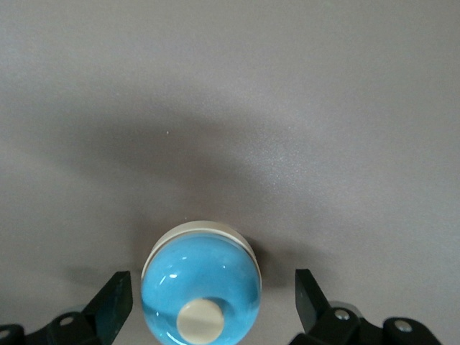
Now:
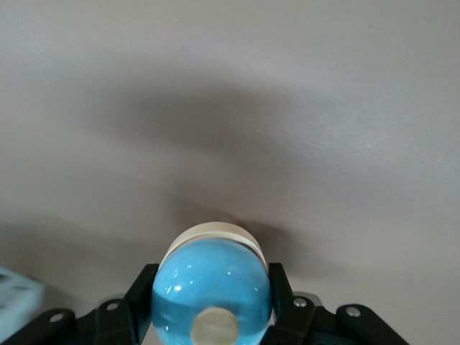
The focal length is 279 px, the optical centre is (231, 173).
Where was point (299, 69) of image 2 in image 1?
[210, 70]
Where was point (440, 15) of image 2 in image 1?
[346, 39]
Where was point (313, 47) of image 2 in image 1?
[225, 49]
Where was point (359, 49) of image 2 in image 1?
[270, 59]
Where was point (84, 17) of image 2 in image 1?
out of view
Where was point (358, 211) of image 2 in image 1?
[262, 226]
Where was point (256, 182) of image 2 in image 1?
[156, 185]
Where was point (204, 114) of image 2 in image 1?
[104, 105]
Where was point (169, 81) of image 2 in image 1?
[68, 64]
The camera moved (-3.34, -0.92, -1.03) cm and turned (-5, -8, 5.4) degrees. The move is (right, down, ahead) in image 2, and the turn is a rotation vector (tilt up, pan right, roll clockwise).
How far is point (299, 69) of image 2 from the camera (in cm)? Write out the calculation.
Same point in image 1: (210, 70)
Lens distortion: small
Corrected for the turn = (210, 70) rotated by (5, 8, -5.4) degrees = (238, 42)
Disparity in x = 238 - 299 = -61 px
Pixels from centre = 238 - 231 = 7 px
Depth = (focal length · move right - pixels from centre · move ahead) / disparity = (279 · (-3.34) - 7 · (-1.03)) / (-61) = (-931.86 - (-7.21)) / (-61) = -924.65 / (-61) = 15.2 cm
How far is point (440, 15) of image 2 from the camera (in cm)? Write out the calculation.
Same point in image 1: (346, 39)
Lens distortion: small
Corrected for the turn = (346, 39) rotated by (5, 8, -5.4) degrees = (386, -17)
Disparity in x = 386 - 440 = -54 px
Pixels from centre = 386 - 231 = 155 px
Depth = (focal length · move right - pixels from centre · move ahead) / disparity = (279 · (-3.34) - 155 · (-1.03)) / (-54) = (-931.86 - (-159.65)) / (-54) = -772.21 / (-54) = 14.3 cm
